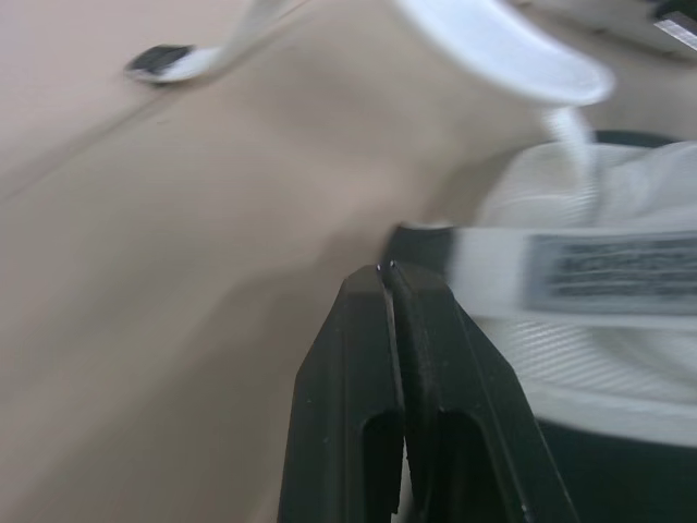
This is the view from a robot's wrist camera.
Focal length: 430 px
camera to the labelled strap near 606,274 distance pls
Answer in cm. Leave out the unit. 8.6
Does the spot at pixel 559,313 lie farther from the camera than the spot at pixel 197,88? no
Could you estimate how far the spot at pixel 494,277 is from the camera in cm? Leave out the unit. 9.0
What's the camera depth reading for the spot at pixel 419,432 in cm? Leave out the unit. 6.2
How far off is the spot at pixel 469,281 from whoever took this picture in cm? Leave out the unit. 9.2
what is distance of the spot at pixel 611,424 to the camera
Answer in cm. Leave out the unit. 8.5
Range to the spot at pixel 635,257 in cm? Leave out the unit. 8.4
